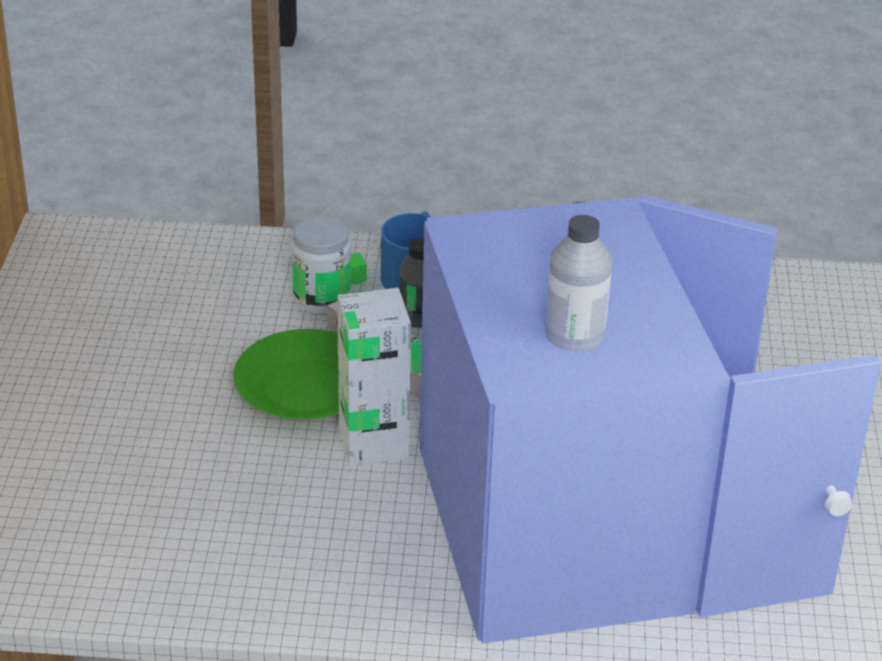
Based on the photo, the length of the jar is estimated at 0.4 feet.
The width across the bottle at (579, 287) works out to 0.2 feet.
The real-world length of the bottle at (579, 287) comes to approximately 0.5 feet.
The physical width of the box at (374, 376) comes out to 0.3 feet.
